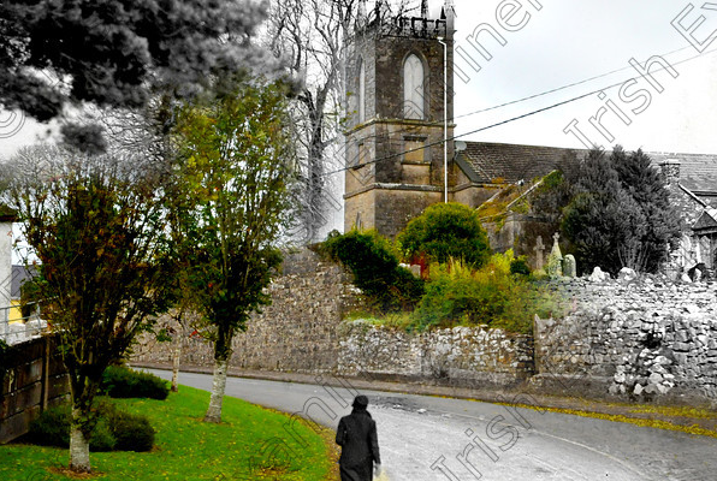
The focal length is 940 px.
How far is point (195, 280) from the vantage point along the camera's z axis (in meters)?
16.5

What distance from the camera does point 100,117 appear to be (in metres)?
9.33

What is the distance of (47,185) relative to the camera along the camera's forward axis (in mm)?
10699

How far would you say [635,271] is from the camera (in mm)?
29098

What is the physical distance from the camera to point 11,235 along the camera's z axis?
1779 centimetres

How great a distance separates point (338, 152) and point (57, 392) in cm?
2947

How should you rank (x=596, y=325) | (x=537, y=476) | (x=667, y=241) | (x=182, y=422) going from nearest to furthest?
(x=537, y=476), (x=182, y=422), (x=596, y=325), (x=667, y=241)

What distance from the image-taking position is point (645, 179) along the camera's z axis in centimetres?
3238

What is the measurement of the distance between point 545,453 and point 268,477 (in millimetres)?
4742

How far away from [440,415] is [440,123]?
99.8 ft

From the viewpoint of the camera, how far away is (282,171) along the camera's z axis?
17.2m

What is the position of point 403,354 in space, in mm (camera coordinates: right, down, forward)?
(1325, 3336, 27370)

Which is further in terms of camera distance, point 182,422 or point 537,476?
point 182,422

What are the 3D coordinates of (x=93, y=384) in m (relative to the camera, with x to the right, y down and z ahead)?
(-3.13, 1.70, 11.10)

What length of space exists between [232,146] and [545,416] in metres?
8.36

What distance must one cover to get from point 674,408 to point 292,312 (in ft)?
53.3

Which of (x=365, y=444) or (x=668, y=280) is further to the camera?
(x=668, y=280)

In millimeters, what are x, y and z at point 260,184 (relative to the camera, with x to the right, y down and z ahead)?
(-1777, -1014, 17041)

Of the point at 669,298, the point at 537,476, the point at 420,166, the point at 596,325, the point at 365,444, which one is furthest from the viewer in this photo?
the point at 420,166

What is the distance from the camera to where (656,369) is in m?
20.2

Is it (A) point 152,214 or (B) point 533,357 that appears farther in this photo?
(B) point 533,357

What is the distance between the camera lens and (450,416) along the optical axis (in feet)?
62.7

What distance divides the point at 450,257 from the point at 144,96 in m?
23.5
